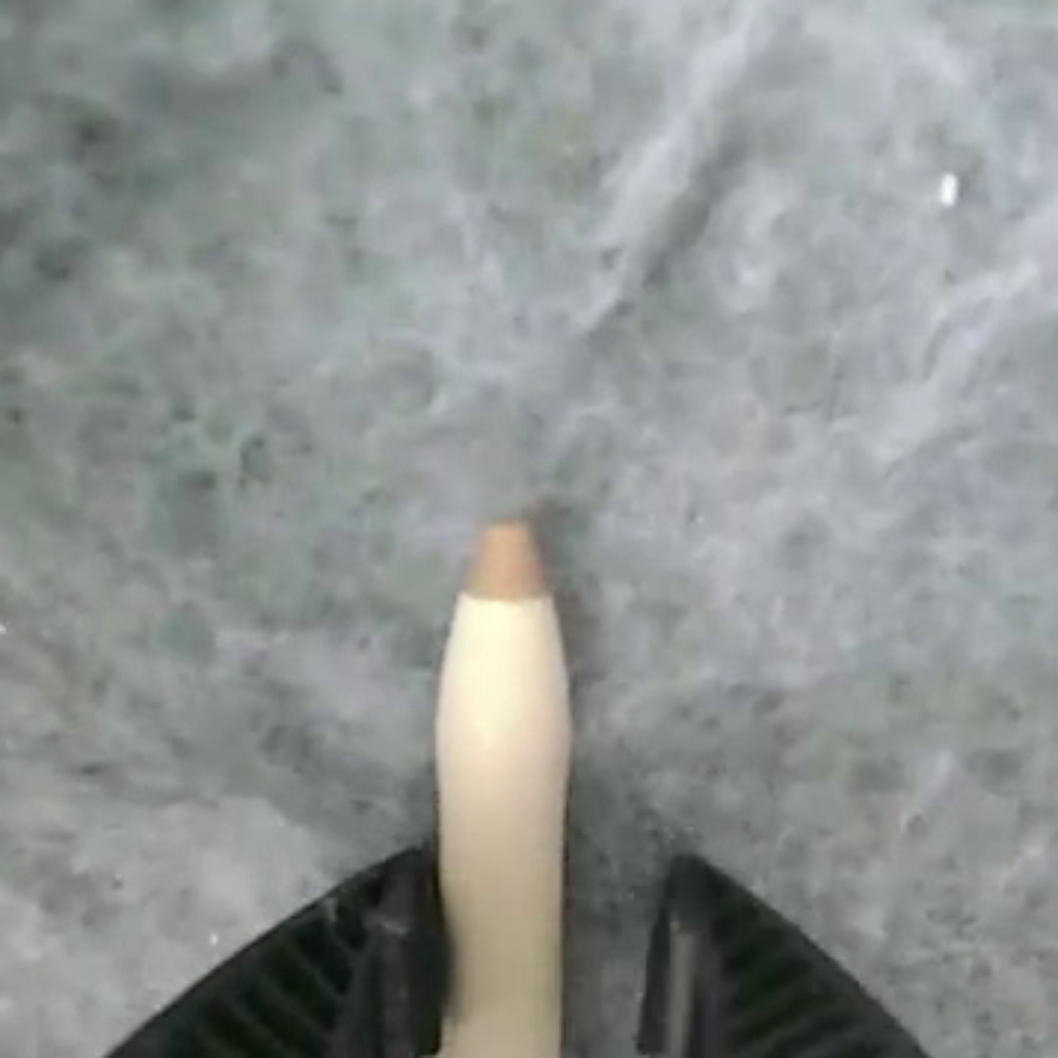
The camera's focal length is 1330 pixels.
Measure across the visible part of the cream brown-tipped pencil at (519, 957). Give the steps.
Actual span ≈ 1.1 cm
Edges: (450, 957), (563, 957)
Span in the image = 563 - 450 = 113 px
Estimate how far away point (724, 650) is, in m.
0.122
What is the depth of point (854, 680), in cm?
12.3
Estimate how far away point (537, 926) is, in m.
0.120
